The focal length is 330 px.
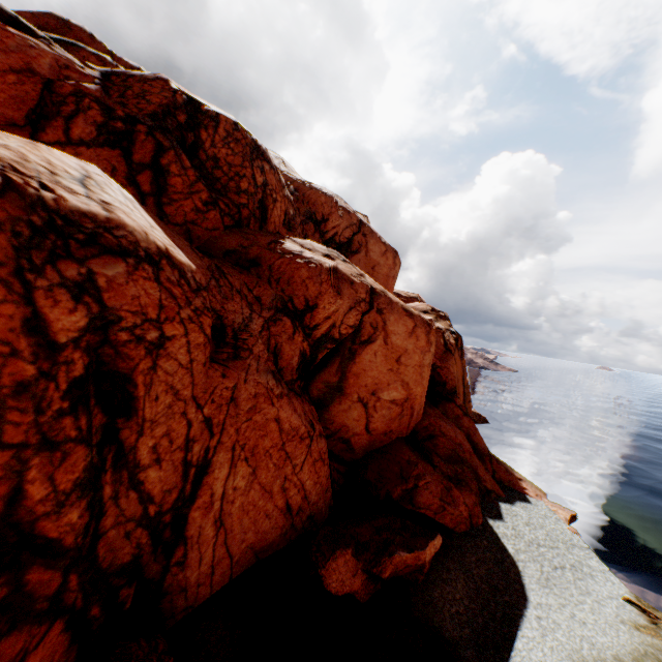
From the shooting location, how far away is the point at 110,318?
22.9 ft

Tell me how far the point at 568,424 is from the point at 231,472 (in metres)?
66.0

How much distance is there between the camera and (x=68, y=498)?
620 cm

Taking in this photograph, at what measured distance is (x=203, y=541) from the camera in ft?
34.7

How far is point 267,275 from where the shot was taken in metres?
17.0

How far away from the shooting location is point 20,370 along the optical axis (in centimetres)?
556

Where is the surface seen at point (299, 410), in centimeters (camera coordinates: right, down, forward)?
(-141, 355, 1484)

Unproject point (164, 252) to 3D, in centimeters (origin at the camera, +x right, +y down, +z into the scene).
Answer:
(-452, -213, 901)

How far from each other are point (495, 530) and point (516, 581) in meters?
3.23

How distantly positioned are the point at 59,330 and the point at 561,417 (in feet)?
254

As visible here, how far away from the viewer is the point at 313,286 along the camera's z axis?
17.1m

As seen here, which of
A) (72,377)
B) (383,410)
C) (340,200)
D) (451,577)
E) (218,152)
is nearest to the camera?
(72,377)

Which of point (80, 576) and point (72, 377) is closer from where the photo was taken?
point (72, 377)

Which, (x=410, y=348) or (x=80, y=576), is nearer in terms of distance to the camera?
(x=80, y=576)

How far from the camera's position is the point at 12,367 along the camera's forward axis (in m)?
5.49

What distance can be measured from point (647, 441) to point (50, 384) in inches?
2999

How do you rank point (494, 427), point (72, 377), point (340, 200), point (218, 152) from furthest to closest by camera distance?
point (494, 427), point (340, 200), point (218, 152), point (72, 377)

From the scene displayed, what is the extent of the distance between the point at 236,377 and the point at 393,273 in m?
29.3

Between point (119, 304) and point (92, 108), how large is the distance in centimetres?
1170

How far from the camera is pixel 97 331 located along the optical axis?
6797 mm

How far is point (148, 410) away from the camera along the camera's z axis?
8.25 meters

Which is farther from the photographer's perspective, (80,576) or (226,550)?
(226,550)

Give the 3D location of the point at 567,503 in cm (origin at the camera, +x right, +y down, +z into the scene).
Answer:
(2002, 1459, 2803)
